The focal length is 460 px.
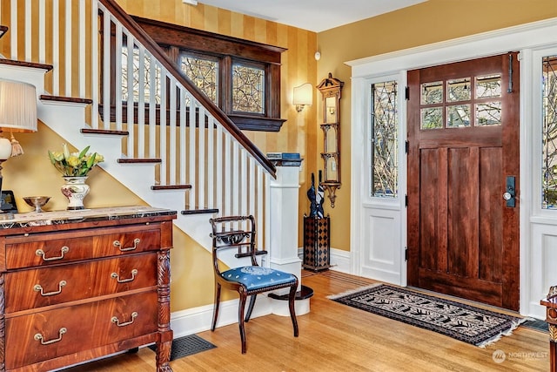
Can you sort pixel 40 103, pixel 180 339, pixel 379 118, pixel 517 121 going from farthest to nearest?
pixel 379 118
pixel 517 121
pixel 180 339
pixel 40 103

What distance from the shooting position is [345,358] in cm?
289

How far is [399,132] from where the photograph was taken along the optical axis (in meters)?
4.73

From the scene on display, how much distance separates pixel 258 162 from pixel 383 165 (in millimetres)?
1883

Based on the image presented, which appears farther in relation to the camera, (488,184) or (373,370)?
(488,184)

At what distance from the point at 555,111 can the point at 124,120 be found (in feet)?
11.9

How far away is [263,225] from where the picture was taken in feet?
12.2

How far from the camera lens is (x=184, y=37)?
4477 mm

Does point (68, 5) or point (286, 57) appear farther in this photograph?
point (286, 57)

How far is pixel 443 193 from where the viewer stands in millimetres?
4359

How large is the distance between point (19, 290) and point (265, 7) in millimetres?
3726

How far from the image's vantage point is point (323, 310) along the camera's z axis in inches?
152

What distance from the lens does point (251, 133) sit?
16.8 ft

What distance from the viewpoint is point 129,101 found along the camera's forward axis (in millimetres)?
2955

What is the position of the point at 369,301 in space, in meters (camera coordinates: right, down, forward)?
(0.82, 1.04, 4.10)

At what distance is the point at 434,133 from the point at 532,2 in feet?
4.38

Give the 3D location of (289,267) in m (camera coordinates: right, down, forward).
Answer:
(0.09, 0.66, 3.73)

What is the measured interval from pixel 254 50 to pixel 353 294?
2792 millimetres

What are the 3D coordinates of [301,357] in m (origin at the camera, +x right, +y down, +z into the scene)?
(0.15, 1.09, 2.91)

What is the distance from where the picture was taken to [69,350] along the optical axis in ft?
7.39

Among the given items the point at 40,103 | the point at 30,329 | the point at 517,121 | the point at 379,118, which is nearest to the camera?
the point at 30,329

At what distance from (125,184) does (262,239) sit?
1214 millimetres

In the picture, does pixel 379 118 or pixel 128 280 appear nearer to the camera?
pixel 128 280
